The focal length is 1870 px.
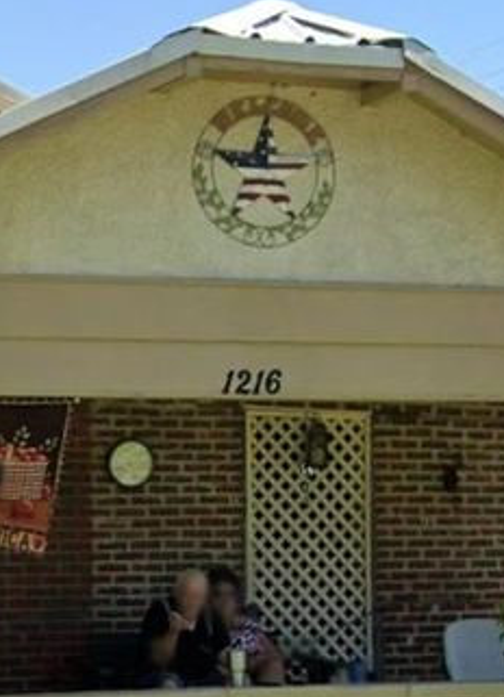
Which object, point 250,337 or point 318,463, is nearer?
point 250,337

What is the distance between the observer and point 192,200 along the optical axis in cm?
983

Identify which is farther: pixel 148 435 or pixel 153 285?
pixel 148 435

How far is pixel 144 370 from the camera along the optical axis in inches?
386

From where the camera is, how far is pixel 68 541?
1215 cm

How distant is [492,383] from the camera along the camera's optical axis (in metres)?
10.4

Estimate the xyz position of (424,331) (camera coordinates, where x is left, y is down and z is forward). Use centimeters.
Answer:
(-94, -9, 1024)

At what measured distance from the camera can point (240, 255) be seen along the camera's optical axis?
9.94m

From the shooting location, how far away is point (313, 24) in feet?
33.0

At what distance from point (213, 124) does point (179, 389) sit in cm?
141

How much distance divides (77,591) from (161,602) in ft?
3.67

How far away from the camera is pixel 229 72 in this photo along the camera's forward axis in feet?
31.3

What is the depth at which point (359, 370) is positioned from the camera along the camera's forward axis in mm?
10151

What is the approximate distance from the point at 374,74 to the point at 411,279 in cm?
121

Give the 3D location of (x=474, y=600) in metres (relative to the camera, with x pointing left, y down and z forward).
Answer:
(-1.55, 1.76, 13.07)

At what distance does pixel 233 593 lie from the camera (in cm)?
1168

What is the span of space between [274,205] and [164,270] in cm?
70

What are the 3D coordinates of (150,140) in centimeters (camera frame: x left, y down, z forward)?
(52, -108, 971)

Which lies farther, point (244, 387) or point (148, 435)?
point (148, 435)

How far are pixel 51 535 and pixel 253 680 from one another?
6.42 ft

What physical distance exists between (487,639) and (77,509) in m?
2.87
